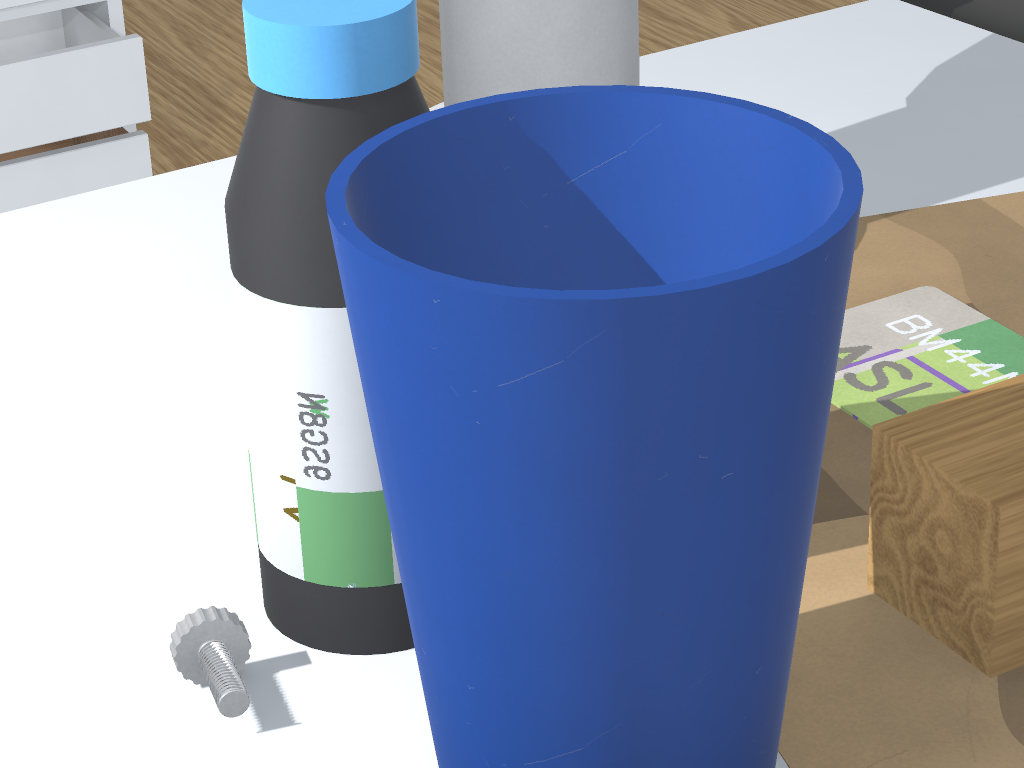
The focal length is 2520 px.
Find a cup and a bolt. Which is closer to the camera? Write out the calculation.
Cup: at (599, 419), depth ≈ 36.1 cm
Bolt: at (214, 655), depth ≈ 45.7 cm
Depths: 36.1 < 45.7
Answer: cup
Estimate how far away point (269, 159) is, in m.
0.435
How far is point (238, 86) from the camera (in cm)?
259.9
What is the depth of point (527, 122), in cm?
42.0
